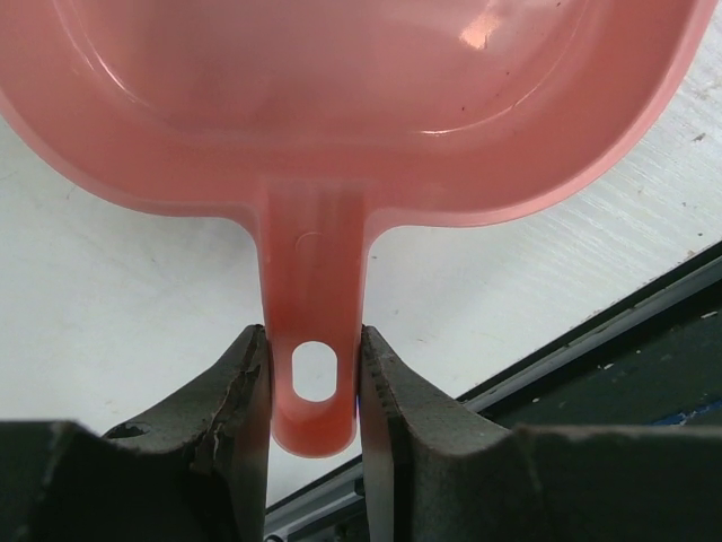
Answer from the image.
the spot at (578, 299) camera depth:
19cm
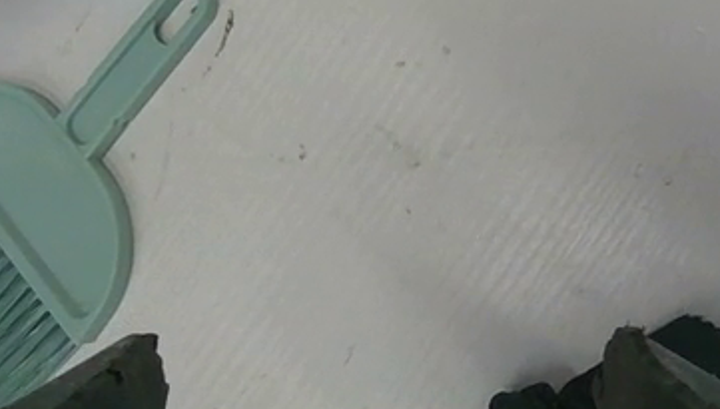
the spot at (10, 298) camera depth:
35cm
